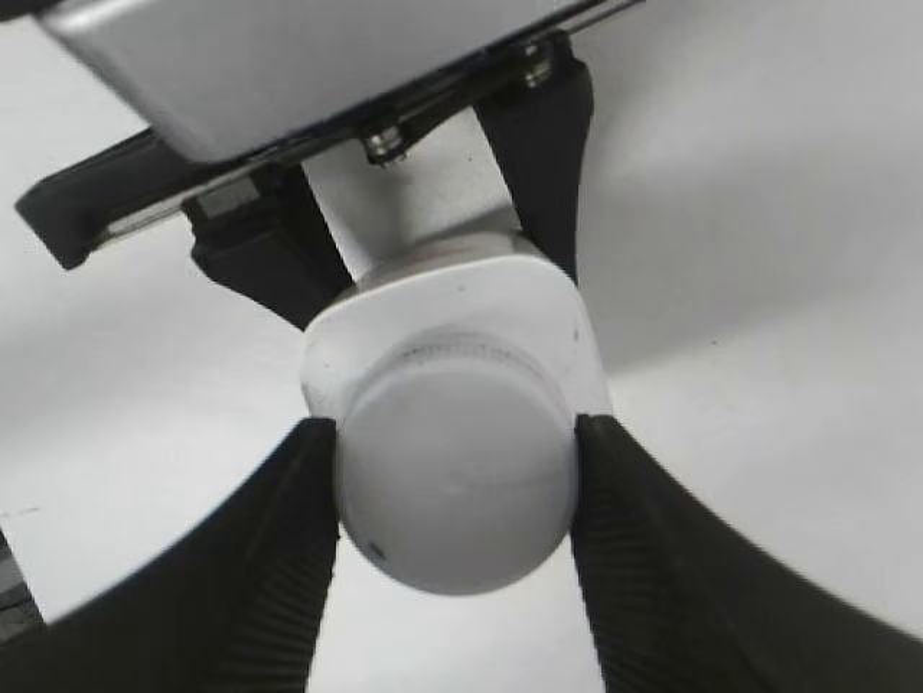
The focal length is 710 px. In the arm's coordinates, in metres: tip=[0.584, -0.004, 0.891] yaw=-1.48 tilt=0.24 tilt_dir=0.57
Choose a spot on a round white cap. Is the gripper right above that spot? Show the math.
Round white cap: at (455, 468)
Going straight down, the gripper lands at: (457, 468)
Gap right in the picture: about 0.001 m
Gap up in the picture: about 0.007 m
Picture right, in the arm's axes = (cos(yaw), sin(yaw)) = (cos(-1.48), sin(-1.48)) = (0.091, -0.996)
Picture up, in the arm's axes = (-sin(yaw), cos(yaw)) = (0.996, 0.091)
Move = gap right * picture right + gap up * picture up = 0.001 * (0.091, -0.996) + 0.007 * (0.996, 0.091) = (0.007, 0.000) m
Target = tip + move = (0.584, -0.004) + (0.007, 0.000) = (0.591, -0.004) m
Length of the move = sqrt(0.007^2 + 0.000^2) = 0.007 m
Lined up (within 0.02 m)? 0.007 < 0.02, so yes
